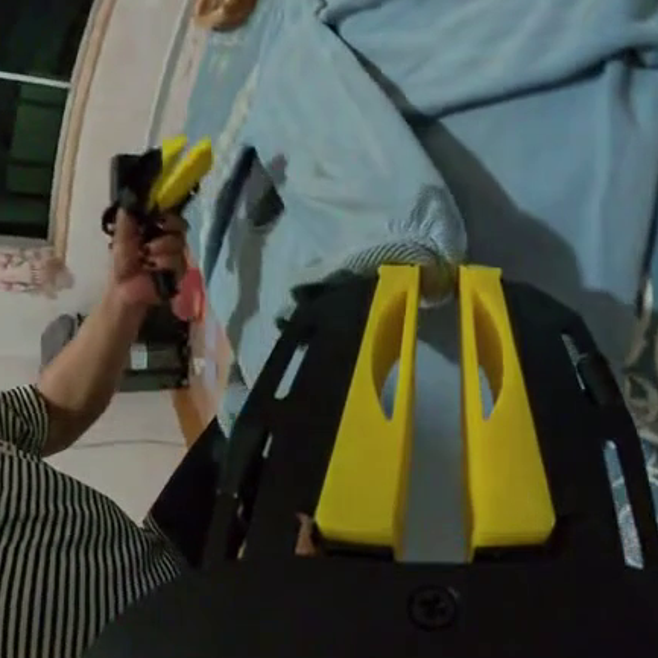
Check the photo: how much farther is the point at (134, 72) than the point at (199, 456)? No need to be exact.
Roughly 83 inches
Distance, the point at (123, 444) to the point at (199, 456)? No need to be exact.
Roughly 104 inches
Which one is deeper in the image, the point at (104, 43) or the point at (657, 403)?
The point at (104, 43)
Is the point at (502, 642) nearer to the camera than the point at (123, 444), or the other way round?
The point at (502, 642)
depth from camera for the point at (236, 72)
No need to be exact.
Roughly 33 inches
